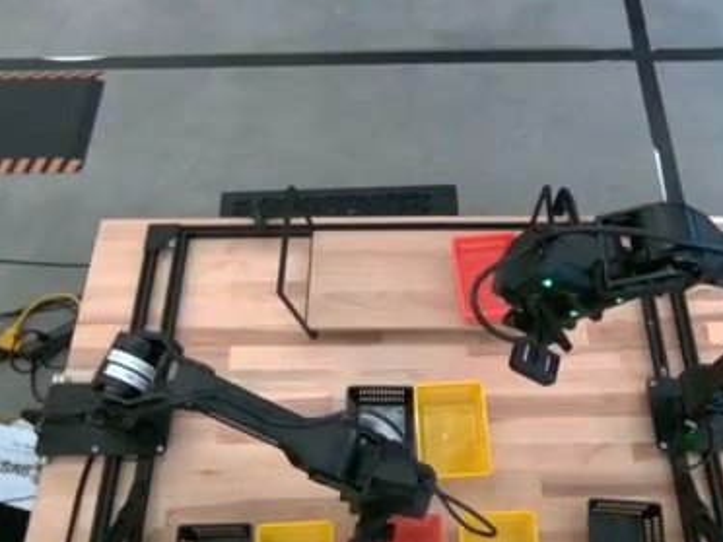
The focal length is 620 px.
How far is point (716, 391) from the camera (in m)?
0.866
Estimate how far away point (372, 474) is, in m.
0.750
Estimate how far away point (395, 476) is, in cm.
74.0
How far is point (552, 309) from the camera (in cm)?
66.3
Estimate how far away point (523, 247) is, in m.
0.590
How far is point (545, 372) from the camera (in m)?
0.658
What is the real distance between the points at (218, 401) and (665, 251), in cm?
47.2
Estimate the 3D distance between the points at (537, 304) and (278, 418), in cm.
31.5
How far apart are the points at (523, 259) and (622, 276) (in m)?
0.090
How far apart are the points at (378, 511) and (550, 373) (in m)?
0.332
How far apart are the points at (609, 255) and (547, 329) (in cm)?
13.7
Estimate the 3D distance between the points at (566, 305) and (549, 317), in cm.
3.4
